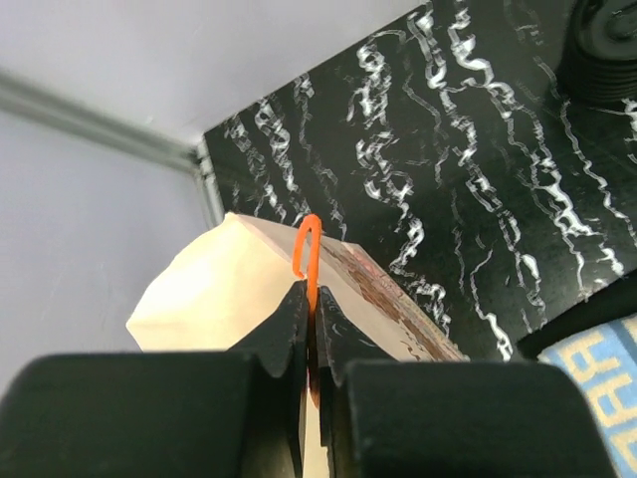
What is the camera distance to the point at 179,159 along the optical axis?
1.960ft

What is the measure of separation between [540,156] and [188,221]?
18.66 inches

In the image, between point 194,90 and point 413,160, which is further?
point 194,90

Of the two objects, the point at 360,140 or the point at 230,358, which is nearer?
the point at 230,358

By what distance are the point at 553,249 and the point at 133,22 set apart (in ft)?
1.576

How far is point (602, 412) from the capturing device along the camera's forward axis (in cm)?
34.2

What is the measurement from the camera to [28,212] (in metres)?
0.376

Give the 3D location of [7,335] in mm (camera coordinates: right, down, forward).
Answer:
(-265, 78, 325)

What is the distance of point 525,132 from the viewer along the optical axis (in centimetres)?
41.9

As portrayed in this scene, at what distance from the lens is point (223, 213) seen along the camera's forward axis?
573mm

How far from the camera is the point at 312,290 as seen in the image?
0.131 metres

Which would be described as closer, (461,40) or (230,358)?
(230,358)

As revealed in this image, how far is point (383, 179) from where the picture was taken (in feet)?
1.568

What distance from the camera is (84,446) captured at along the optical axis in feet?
0.098

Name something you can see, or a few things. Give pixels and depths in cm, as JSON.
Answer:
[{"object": "coffee", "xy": [607, 41], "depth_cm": 33.3}]

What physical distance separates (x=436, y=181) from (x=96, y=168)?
40.8 centimetres

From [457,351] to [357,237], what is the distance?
174 millimetres

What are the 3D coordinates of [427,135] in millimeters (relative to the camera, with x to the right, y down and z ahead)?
(128, -127, 461)
